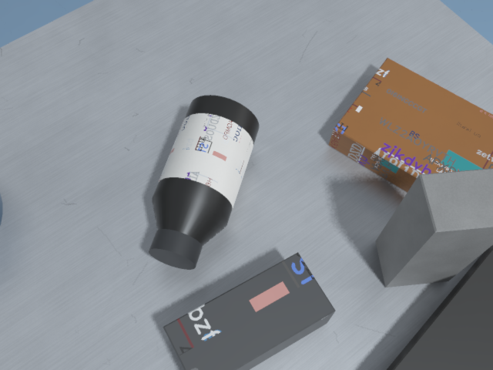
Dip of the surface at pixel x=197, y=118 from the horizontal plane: 29 deg
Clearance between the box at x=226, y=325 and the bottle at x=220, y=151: 1.0 inches
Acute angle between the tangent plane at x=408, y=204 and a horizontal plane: 90 deg
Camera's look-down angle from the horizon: 64 deg
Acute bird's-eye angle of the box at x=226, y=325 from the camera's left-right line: 30 deg
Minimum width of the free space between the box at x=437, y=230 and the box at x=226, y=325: 1.8 inches
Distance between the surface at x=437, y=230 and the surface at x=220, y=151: 5.5 inches
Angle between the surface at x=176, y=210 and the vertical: 59 deg
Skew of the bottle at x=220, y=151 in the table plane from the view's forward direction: 13 deg
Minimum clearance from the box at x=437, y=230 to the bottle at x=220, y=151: 3.7 inches
